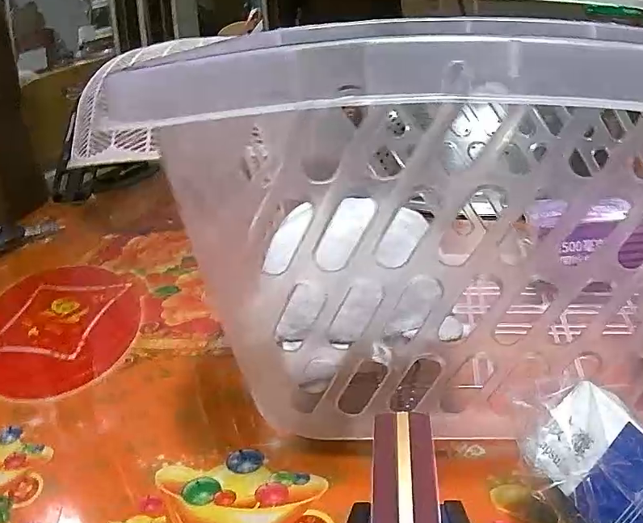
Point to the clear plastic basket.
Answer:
(534, 75)

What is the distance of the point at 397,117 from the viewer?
0.435ft

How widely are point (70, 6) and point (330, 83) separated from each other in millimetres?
2350

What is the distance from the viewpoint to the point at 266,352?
7.33 inches

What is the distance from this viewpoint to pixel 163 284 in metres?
0.35

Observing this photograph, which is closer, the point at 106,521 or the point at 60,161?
the point at 106,521

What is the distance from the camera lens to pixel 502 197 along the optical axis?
5.64 inches

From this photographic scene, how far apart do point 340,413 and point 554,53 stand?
0.422 ft

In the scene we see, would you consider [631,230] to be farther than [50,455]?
No

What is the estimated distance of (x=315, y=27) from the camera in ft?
0.97

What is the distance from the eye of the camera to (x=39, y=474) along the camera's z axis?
0.682 ft

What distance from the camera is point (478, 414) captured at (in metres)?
0.19

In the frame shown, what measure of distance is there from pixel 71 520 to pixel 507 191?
17.5cm

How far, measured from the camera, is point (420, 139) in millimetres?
136

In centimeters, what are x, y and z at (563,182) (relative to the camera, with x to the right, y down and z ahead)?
(5.8, -2.1, 13.8)

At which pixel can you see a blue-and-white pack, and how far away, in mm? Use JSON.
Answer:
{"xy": [639, 495], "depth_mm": 114}

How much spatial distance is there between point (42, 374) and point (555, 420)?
0.24 m

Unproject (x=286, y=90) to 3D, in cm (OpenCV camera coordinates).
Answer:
(-0.8, -3.8, 12.9)

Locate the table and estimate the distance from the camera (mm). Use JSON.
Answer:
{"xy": [42, 421], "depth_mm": 239}

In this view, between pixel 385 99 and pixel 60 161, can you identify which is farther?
pixel 60 161
